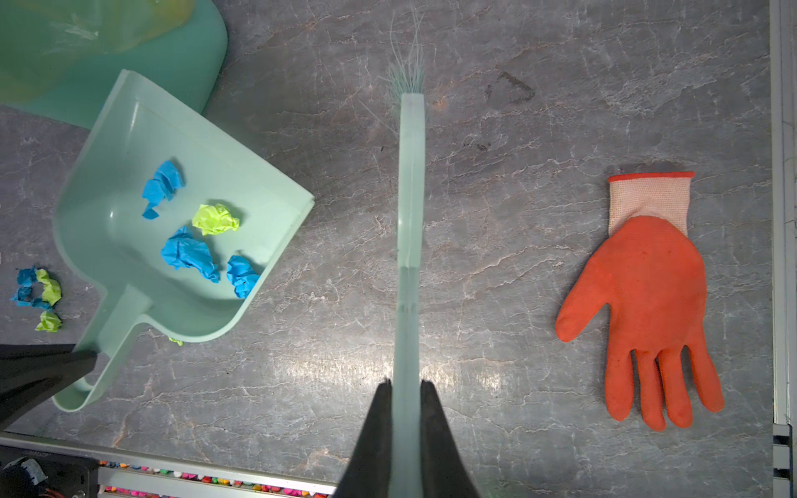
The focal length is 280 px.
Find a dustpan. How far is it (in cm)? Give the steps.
Location: (147, 130)
Edges: (80, 350), (222, 131)
Size in pixels = √((222 - 80)² + (350 - 131)²) = 261 px
Real size ≈ 17.0 cm
Depth = focal length · real size / size in pixels = 280 · 17.0 / 261 = 18.2 cm
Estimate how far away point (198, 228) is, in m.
0.21
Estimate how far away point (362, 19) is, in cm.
32.2
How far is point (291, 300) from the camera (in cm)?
32.9
